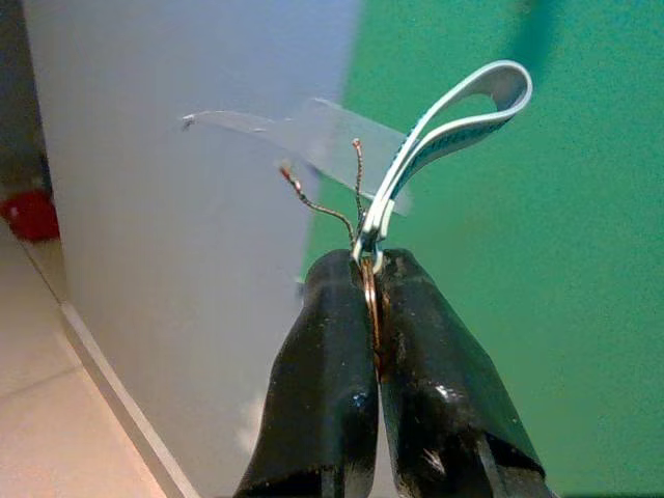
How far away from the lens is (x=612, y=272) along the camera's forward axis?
0.185m

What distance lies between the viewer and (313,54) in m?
0.275

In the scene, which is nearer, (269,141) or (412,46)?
(412,46)

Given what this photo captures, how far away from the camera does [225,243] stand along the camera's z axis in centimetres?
40.8

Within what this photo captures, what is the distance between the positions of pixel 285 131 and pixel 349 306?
0.853 feet

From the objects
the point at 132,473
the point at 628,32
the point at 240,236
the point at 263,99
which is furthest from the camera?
the point at 132,473

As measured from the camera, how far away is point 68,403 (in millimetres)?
835

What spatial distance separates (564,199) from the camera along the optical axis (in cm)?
19.2

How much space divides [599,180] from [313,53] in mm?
186

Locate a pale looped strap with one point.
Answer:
(457, 113)

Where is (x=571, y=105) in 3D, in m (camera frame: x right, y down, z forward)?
(0.104, -0.060, 0.181)

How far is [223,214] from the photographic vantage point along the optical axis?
397 millimetres

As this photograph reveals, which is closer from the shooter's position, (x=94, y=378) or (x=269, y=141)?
(x=269, y=141)

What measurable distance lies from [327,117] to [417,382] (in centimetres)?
24.3

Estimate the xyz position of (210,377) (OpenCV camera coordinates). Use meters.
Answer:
(-0.150, 0.163, 0.516)

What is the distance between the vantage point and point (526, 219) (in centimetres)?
20.5

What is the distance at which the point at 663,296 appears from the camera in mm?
175

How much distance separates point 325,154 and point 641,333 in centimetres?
20.2
